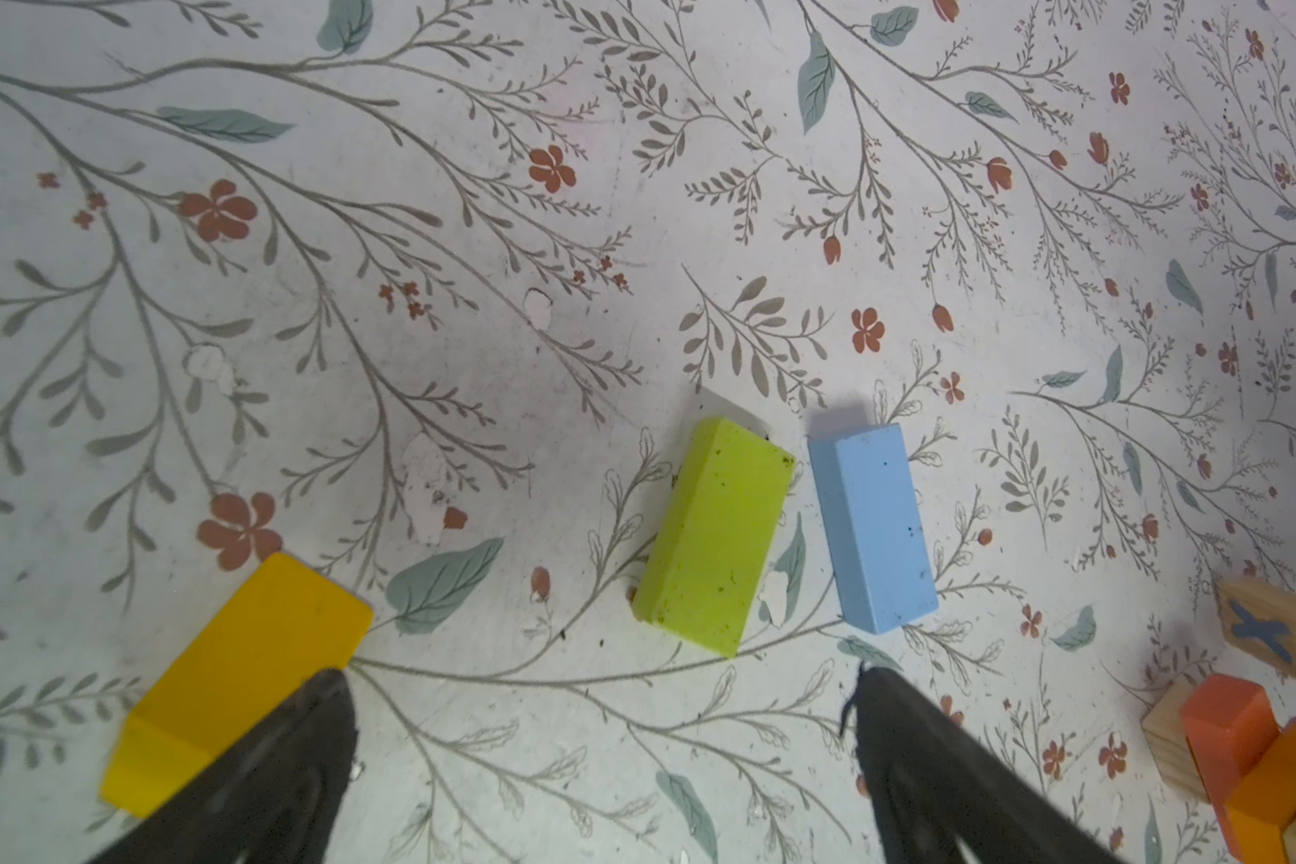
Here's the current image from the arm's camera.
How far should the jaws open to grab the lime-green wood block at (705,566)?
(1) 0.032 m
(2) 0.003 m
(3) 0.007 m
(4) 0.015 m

(1)

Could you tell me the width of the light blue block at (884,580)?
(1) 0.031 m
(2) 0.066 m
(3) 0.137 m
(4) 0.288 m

(1)

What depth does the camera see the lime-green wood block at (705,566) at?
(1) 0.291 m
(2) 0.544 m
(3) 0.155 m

(3)

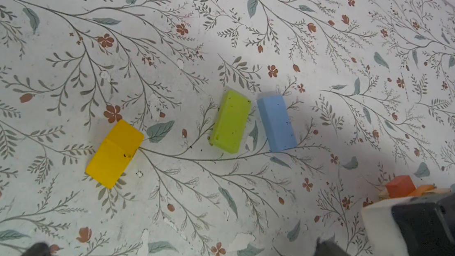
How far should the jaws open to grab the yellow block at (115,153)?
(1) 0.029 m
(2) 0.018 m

(1)

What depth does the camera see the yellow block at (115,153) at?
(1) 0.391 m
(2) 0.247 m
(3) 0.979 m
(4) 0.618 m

(2)

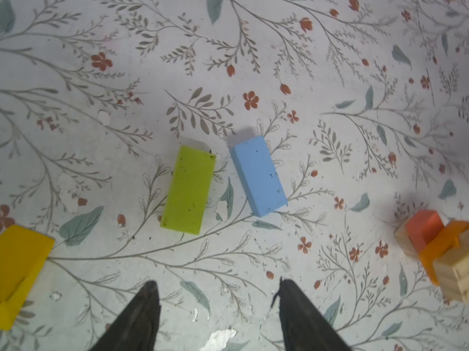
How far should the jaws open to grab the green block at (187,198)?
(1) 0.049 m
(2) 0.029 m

(2)

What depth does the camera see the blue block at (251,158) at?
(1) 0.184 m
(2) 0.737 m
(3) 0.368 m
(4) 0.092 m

(1)

